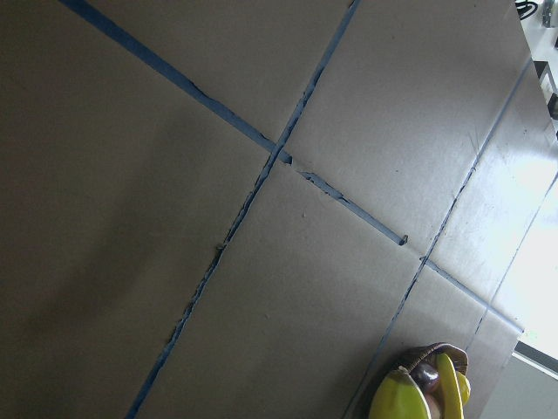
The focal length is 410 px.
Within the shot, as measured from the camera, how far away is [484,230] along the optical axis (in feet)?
2.591

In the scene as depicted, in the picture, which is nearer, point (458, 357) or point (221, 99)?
point (221, 99)

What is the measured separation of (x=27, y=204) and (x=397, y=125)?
412 millimetres

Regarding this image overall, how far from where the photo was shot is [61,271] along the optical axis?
1.005 ft

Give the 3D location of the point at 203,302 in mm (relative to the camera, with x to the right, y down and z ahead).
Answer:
(-75, 90, 403)

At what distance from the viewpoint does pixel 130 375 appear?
14.75 inches

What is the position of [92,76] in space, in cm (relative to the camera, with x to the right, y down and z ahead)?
(-12.9, -9.3, 27.9)

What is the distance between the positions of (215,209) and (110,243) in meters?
0.097

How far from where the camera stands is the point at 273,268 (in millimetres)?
451

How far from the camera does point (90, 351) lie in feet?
1.120

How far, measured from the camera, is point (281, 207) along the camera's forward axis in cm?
43.0

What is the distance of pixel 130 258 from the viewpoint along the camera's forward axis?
339mm

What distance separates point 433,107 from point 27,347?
0.532 meters

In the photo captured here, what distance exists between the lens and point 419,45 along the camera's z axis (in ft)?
1.617

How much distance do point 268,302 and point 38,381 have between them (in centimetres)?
23.2

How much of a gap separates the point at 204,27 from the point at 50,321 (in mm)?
258

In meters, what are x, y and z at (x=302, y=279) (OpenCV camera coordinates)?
(0.027, 0.082, 0.489)

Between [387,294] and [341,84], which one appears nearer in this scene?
[341,84]

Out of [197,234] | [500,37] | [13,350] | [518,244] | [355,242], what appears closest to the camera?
[13,350]

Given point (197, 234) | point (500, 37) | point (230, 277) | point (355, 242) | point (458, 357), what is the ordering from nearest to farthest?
point (197, 234)
point (230, 277)
point (355, 242)
point (500, 37)
point (458, 357)

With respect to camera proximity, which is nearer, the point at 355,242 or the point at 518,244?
the point at 355,242

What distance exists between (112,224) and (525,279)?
109.0 centimetres

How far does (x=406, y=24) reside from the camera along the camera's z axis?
466 millimetres
